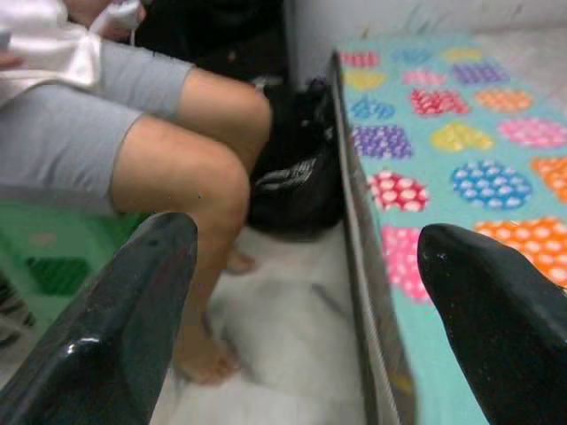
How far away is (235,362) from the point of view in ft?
2.766

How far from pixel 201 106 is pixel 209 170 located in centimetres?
21.3

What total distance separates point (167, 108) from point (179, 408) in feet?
2.092

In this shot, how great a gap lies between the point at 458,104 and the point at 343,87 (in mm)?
298

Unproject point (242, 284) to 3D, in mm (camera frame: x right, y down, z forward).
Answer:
(-123, 204, 1017)

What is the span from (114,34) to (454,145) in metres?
0.692

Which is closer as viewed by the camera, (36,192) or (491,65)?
(36,192)

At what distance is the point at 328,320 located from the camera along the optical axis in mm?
910

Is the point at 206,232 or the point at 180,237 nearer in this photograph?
the point at 180,237

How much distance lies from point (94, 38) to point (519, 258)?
744 mm

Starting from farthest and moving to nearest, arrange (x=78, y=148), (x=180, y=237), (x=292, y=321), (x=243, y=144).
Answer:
(x=292, y=321) → (x=243, y=144) → (x=78, y=148) → (x=180, y=237)

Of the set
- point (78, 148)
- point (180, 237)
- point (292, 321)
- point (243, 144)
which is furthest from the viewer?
point (292, 321)

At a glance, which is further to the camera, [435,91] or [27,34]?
[435,91]

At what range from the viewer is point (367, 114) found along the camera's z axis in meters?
0.861

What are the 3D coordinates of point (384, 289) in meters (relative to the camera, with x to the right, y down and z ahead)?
(0.130, 0.102, 0.479)

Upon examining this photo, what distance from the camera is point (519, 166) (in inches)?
25.75

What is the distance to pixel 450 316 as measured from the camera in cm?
8.6

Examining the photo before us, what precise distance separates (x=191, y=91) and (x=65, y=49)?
199 mm

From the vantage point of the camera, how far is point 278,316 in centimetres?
93.0

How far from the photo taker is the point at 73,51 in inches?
22.54

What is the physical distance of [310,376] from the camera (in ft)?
2.685

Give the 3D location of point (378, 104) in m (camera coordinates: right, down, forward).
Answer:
(0.229, -0.268, 0.898)

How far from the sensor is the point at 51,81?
50.8cm
